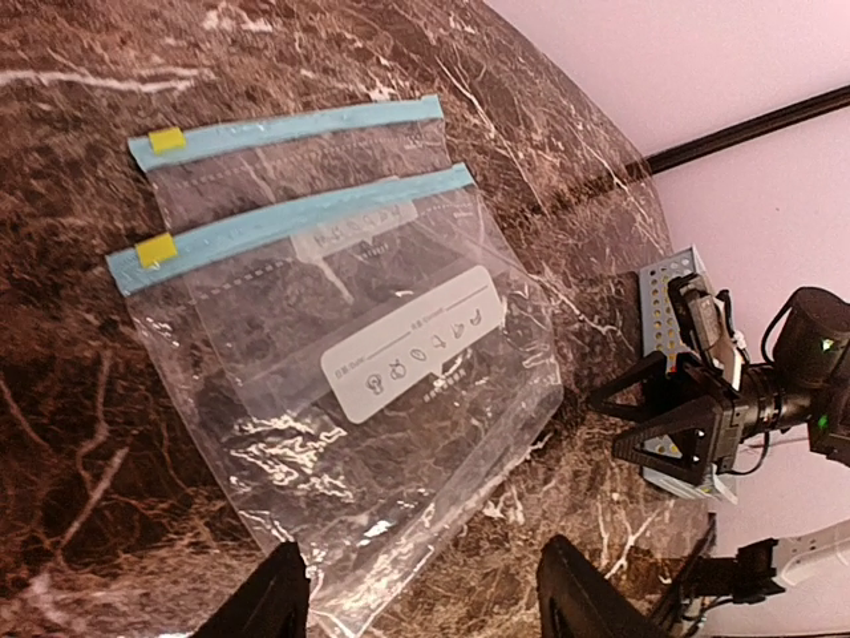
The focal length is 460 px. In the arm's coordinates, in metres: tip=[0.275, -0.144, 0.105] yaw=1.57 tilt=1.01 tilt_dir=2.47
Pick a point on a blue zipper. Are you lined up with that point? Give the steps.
Blue zipper: at (222, 138)
Spot straight below the gripper: (250, 517)
Error right in the picture ~ -0.034 m
Error up in the picture ~ 0.155 m
Picture right, in the arm's axes = (cos(yaw), sin(yaw)) = (cos(1.57), sin(1.57)) = (0.001, 1.000)
Picture up, in the arm's axes = (-sin(yaw), cos(yaw)) = (-1.000, 0.001)
Move = error right * picture right + error up * picture up = -0.034 * (0.001, 1.000) + 0.155 * (-1.000, 0.001) = (-0.155, -0.034) m
Goal = tip + move = (0.275, -0.144) + (-0.155, -0.034) = (0.120, -0.178) m
Length of the move = sqrt((-0.155)**2 + (-0.034)**2) = 0.159 m
Lined up (within 0.02 m)? 0.159 >= 0.02, so no
